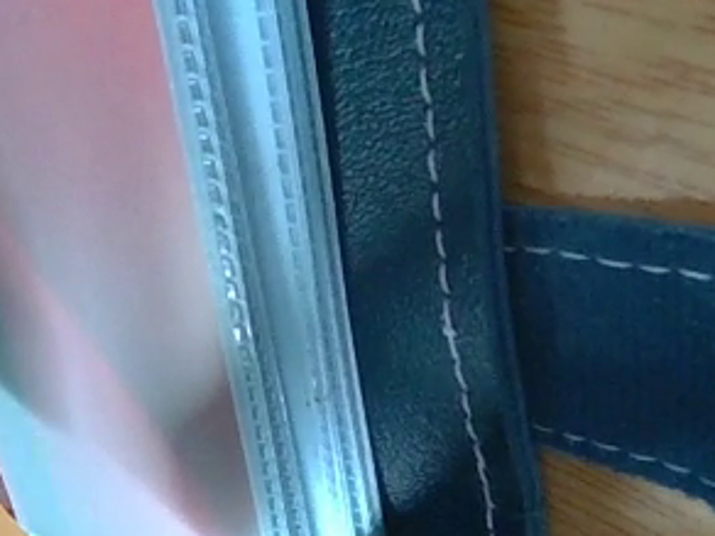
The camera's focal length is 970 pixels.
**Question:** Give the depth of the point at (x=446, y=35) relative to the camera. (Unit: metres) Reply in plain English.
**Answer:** The point at (x=446, y=35) appears at a camera distance of 0.064 metres.

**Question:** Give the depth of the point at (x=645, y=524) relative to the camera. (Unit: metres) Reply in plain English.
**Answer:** The point at (x=645, y=524) appears at a camera distance of 0.082 metres.

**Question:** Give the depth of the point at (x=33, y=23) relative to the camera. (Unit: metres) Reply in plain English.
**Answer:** The point at (x=33, y=23) appears at a camera distance of 0.076 metres.

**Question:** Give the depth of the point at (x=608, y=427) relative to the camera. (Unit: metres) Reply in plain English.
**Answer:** The point at (x=608, y=427) appears at a camera distance of 0.075 metres.

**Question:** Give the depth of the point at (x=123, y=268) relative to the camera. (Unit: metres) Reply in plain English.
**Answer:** The point at (x=123, y=268) appears at a camera distance of 0.084 metres.

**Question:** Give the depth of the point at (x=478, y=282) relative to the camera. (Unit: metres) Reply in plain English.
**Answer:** The point at (x=478, y=282) appears at a camera distance of 0.072 metres.

